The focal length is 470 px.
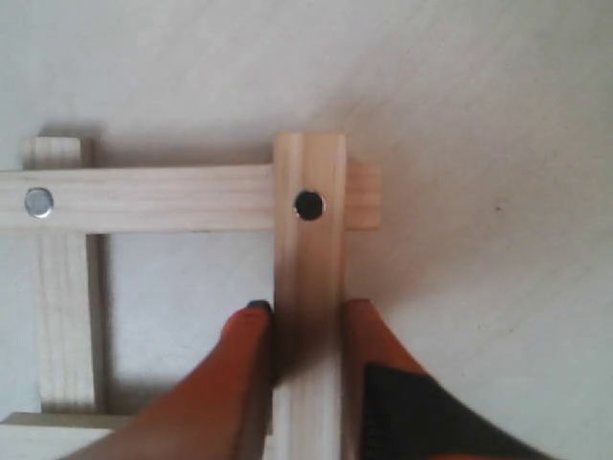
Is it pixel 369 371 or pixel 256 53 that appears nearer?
pixel 369 371

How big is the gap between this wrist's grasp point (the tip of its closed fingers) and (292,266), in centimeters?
2.5

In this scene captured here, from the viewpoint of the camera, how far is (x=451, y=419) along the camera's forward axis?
66 millimetres

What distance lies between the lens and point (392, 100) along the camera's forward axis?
13.6 centimetres

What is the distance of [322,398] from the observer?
0.107m

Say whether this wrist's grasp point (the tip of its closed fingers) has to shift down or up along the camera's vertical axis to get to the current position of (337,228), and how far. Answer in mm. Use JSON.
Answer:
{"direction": "up", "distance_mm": 28}

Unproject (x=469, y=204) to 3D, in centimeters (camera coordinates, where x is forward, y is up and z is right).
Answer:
(13.9, 0.1, 4.8)

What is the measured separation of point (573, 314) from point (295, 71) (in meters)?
0.109

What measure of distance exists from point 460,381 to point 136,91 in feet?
0.432

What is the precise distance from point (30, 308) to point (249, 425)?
0.116m

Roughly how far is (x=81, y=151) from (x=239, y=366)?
8.4cm

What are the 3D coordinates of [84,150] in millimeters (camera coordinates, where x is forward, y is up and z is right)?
(135, 17, -63)

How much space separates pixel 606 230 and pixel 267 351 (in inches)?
4.26

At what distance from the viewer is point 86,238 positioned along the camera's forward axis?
0.138 m

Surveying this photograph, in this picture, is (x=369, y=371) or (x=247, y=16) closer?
(x=369, y=371)

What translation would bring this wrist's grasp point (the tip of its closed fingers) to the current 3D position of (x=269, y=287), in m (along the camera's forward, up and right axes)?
(0.026, 0.008, -0.013)

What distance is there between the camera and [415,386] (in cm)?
7.6

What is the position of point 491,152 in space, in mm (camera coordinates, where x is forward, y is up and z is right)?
(137, 16, 54)

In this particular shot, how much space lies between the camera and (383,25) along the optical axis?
13.3 centimetres

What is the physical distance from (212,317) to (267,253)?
27mm

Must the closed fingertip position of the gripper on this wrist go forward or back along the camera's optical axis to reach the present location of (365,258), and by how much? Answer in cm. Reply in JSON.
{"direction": "forward", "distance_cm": 2.3}

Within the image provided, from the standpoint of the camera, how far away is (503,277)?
142 mm

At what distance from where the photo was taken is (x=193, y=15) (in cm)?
13.6

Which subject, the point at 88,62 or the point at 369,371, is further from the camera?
the point at 88,62

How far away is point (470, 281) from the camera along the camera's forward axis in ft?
0.467
